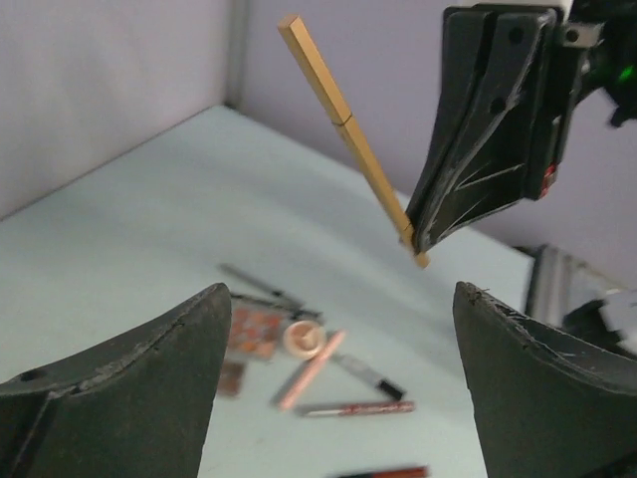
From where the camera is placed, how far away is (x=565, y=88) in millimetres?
210

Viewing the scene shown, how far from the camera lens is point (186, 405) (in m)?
0.11

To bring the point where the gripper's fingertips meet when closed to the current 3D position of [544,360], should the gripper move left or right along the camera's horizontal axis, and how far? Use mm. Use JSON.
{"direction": "right", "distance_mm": 35}

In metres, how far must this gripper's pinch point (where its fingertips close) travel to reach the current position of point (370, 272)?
0.52

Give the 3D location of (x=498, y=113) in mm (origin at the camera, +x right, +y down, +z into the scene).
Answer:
(89, -63, 207)

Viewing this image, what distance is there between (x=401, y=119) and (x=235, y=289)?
452mm

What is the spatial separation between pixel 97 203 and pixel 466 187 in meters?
0.59

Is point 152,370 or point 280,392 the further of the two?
point 280,392

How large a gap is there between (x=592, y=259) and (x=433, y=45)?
49.6cm

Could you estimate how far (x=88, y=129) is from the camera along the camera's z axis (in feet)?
2.16

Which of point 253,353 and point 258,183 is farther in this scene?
point 258,183

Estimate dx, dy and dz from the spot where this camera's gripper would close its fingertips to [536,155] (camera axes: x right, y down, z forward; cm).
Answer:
(11.2, -6.4, 7.7)

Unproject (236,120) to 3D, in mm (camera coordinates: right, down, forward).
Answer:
(-165, -238, 876)

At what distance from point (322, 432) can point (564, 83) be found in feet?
1.38

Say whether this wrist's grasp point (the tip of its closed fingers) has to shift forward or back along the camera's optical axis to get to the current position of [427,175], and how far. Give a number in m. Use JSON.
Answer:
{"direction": "forward", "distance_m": 0.070}

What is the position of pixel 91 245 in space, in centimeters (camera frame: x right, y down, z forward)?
(-30.6, 0.9, 59.5)

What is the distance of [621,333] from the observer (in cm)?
45.8

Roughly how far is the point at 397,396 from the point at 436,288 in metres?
0.21

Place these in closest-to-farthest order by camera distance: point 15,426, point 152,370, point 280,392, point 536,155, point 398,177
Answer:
point 15,426 → point 152,370 → point 536,155 → point 280,392 → point 398,177

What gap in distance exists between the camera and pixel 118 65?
65.3cm

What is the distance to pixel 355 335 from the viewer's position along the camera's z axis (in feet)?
1.90

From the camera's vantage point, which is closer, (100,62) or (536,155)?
(536,155)

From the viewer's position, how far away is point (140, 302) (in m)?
0.55

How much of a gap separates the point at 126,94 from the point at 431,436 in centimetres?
66.5

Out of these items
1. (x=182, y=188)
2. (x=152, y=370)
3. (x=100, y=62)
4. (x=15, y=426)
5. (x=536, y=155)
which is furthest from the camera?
(x=182, y=188)

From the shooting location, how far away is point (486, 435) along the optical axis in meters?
0.11

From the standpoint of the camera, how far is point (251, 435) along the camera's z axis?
1.520ft
